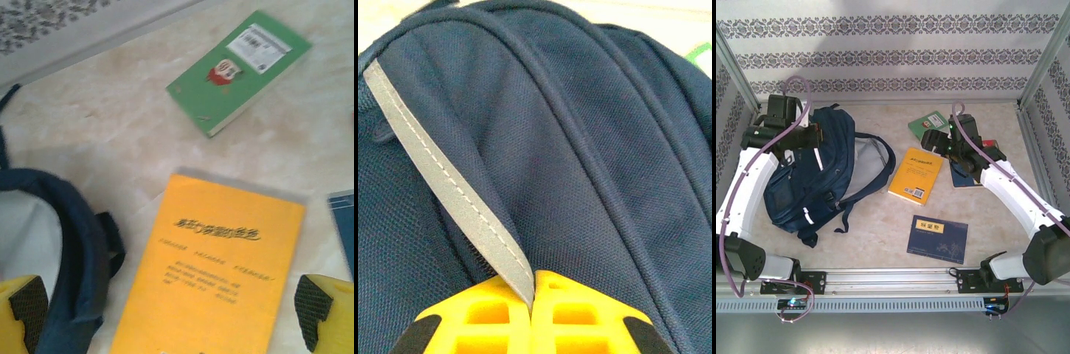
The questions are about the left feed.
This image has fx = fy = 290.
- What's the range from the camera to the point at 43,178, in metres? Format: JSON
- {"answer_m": 0.304}
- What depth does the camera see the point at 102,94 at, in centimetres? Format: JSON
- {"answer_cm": 43.5}
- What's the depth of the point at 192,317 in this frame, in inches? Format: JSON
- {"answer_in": 10.7}
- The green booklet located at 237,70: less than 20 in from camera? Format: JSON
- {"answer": true}
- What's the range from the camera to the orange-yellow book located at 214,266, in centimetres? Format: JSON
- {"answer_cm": 27.9}
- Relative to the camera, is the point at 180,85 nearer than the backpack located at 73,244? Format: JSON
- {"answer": false}
